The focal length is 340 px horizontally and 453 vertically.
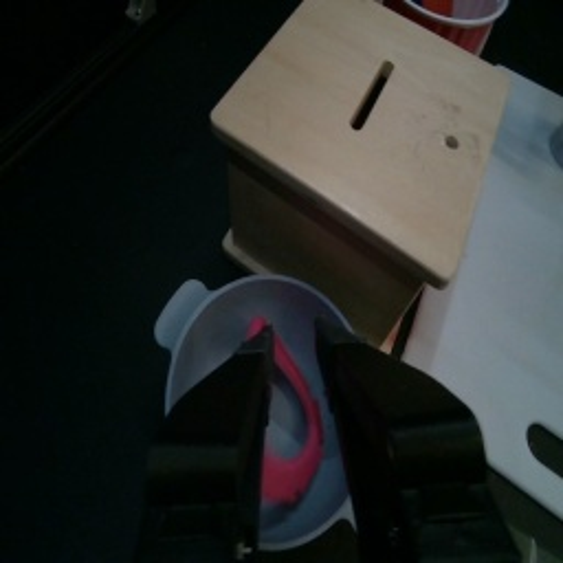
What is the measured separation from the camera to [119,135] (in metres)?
0.334

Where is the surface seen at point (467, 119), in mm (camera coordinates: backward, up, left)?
(-200, 71, -109)

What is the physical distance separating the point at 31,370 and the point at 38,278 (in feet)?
0.192

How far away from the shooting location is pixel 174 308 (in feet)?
0.839

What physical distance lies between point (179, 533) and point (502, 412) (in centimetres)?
24.4

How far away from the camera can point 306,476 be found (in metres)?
0.197

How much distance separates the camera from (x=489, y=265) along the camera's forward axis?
284mm

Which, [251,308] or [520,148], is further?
[520,148]

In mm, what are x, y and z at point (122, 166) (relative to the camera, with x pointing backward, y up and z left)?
(-320, 81, 150)

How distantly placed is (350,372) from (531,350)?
0.757 ft

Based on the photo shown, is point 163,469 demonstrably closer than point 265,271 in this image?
Yes

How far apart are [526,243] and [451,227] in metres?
0.180

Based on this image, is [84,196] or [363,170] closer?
[363,170]

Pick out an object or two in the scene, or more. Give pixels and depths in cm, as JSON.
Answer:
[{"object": "blue-grey bowl", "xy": [210, 330], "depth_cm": 21.7}]

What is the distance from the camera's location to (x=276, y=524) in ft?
0.597

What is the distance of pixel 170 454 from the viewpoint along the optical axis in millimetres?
71

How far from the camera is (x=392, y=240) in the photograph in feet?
0.548

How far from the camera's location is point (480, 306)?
0.875 ft
